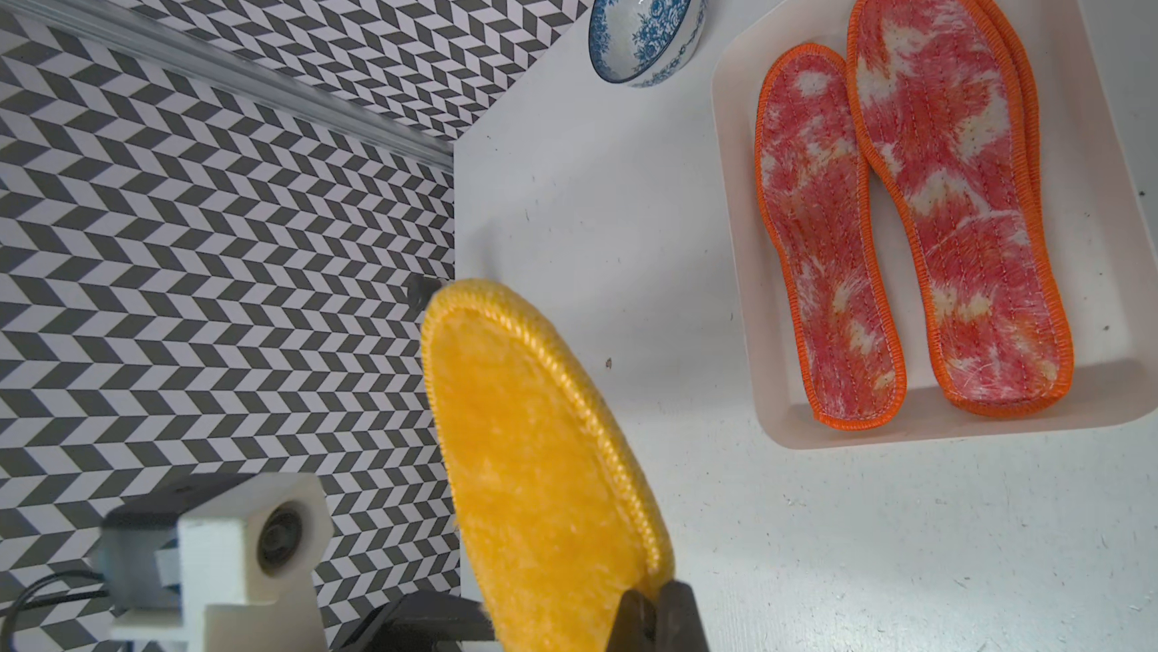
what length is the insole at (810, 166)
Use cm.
24.4 cm
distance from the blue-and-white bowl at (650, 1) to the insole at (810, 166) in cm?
23.3 cm
